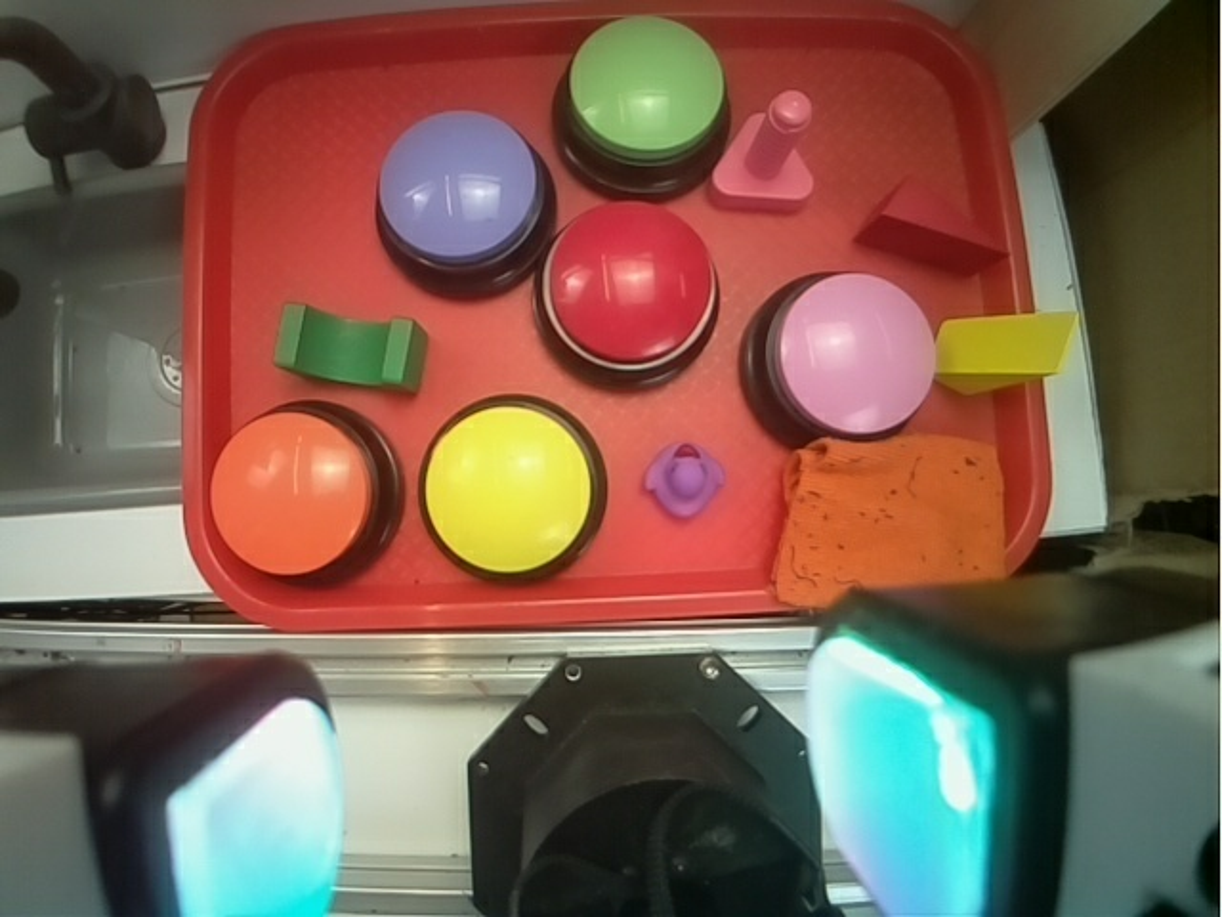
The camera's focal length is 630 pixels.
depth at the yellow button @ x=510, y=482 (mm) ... 266
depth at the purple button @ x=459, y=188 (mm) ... 270
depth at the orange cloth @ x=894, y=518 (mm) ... 274
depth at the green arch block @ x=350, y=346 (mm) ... 284
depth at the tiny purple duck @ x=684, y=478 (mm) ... 278
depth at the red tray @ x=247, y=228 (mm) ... 303
